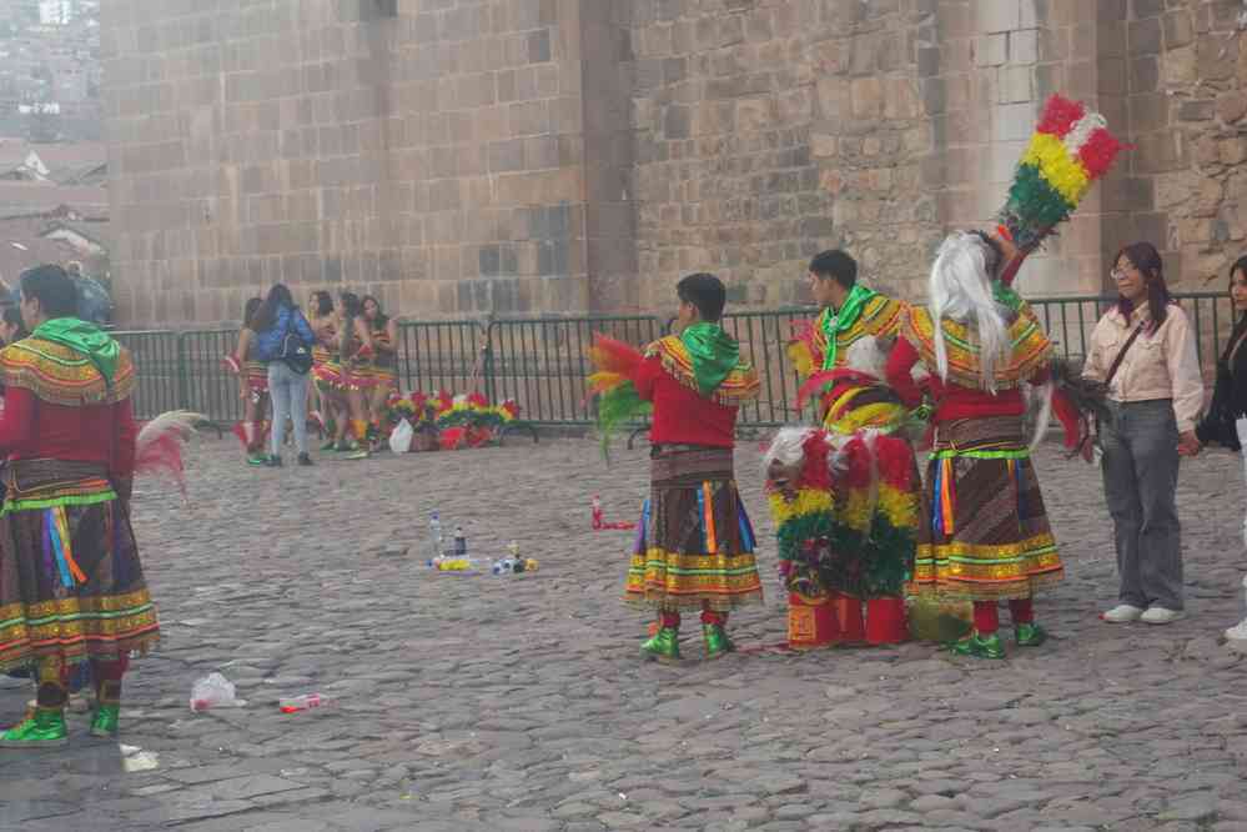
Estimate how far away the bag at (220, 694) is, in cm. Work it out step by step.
Opposite edges: (188, 703), (244, 703)
True span ≈ 21.0 cm
Apparent span = 244 − 188 = 56 px
Focal length ≈ 2840 px
Distance from the camera = focal length × true span / apparent span = 2840 × 21.0 / 56 = 1065.0 cm
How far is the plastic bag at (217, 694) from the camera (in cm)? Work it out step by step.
Opposite edges: (189, 703), (245, 703)
True span ≈ 21.2 cm
Apparent span = 245 − 189 = 56 px
Distance from the camera = focal length × true span / apparent span = 2840 × 21.2 / 56 = 1075.1 cm
